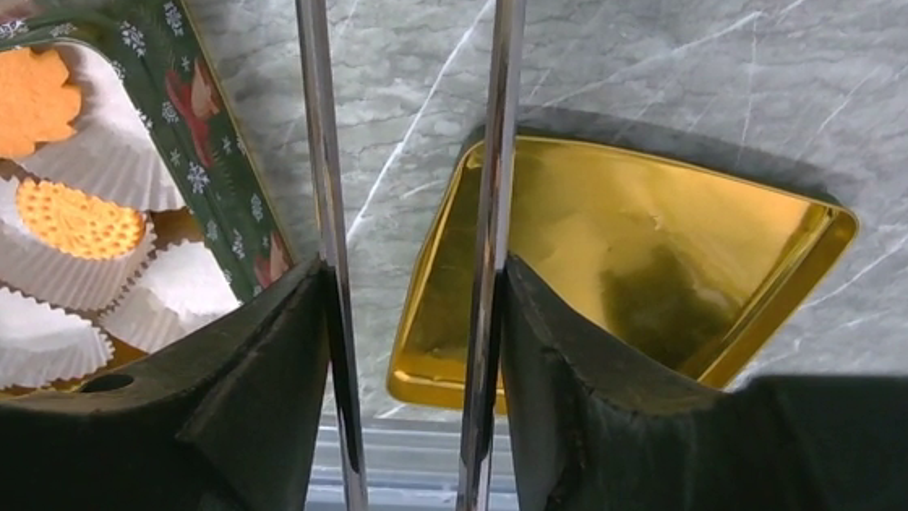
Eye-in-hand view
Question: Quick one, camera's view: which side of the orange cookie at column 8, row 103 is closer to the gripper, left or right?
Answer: right

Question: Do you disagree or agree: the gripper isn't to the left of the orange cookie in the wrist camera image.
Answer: agree

